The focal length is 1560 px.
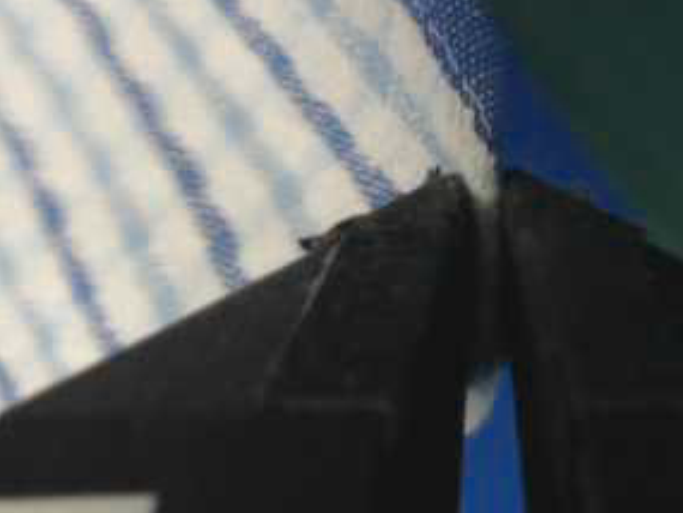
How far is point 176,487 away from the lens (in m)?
0.08

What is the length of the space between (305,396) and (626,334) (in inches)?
0.93

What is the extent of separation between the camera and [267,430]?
8.6cm

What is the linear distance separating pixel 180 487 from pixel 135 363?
0.056 feet

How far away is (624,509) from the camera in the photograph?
0.08m

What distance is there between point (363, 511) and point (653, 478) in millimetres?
15

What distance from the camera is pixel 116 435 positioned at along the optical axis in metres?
0.09

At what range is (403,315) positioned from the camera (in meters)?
0.11

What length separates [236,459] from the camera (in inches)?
3.28

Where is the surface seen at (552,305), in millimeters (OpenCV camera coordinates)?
(15, 3, 109)

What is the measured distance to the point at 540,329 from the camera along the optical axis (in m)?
0.11

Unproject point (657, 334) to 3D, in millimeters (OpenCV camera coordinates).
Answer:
(21, 5, 101)

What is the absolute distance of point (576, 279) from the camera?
114 mm

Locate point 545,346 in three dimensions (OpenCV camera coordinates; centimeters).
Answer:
(1.4, 0.6, 10.5)

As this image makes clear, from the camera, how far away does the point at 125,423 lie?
0.09 metres
